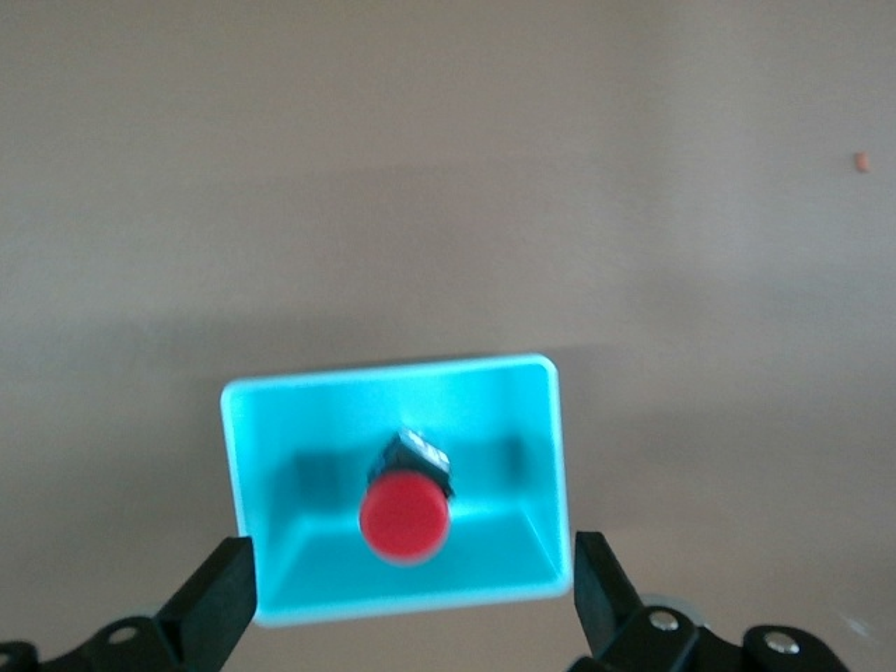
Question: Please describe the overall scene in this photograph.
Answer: The photograph looks down on a plain greyish-brown surface, with a bright blue container near the bottom holding an object with a red end and a dark part. Black gripper fingers extend in from the lower corners on either side of the container. A tiny pinkish-orange piece lies by itself toward the upper right.

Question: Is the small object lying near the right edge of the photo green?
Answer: No, it is pinkish-orange.

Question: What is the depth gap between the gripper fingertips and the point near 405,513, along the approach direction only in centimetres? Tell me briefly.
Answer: Roughly 7 centimetres ahead of the tips.

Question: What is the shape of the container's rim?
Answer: A rectangle with rounded corners.

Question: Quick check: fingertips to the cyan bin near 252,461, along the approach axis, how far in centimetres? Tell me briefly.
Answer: About 9 centimetres along the axis.

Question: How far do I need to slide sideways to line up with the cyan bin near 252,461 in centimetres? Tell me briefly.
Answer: Probably 8 centimetres left.

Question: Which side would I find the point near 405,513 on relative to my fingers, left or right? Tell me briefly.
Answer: left

